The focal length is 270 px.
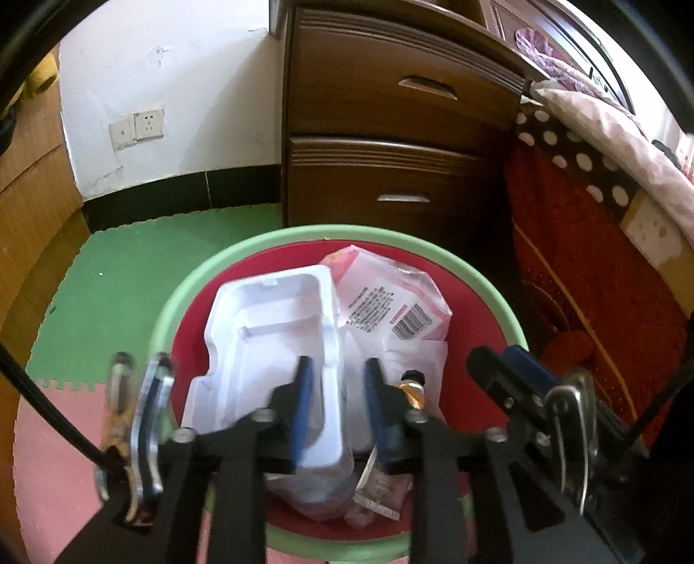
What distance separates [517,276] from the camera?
1.377ft

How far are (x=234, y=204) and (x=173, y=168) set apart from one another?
0.743ft

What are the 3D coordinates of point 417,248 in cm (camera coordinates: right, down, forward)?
(7.2, -4.1, 22.2)

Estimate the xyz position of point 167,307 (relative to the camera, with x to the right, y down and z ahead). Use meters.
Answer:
(-0.104, 0.007, 0.141)

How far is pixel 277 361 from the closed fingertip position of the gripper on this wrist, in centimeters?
3.7

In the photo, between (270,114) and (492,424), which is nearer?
(492,424)

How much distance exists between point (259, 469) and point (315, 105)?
14.34 inches

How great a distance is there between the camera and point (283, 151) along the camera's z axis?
327 mm

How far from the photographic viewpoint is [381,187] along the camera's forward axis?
39.5cm

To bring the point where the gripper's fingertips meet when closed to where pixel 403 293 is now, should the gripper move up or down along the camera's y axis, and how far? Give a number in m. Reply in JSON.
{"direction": "up", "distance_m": 0.037}

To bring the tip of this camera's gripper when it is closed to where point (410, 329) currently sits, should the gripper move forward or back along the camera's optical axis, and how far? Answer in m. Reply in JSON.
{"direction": "forward", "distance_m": 0.083}

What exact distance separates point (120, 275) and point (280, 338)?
0.608 metres

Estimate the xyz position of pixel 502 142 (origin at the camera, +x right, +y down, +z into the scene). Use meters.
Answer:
(0.308, -0.283, 0.356)

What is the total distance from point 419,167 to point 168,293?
536mm

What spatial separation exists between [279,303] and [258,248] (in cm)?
6.5

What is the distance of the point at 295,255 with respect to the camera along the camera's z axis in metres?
0.230

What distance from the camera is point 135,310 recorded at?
43.8 centimetres

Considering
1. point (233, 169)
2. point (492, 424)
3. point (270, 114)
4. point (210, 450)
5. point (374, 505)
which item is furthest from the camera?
point (233, 169)

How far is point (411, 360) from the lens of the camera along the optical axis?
8.37 inches

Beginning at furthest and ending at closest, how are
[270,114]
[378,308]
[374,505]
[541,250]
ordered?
[270,114] > [541,250] > [378,308] > [374,505]

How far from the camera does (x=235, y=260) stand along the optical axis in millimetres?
193

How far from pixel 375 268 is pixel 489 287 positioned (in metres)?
0.094

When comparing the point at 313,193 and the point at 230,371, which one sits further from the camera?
the point at 313,193

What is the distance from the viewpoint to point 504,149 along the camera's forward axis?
0.366 meters

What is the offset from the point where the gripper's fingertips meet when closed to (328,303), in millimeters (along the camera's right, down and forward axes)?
(-4, -31, 12)

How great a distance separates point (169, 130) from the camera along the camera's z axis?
50.2 cm

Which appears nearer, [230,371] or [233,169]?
[230,371]
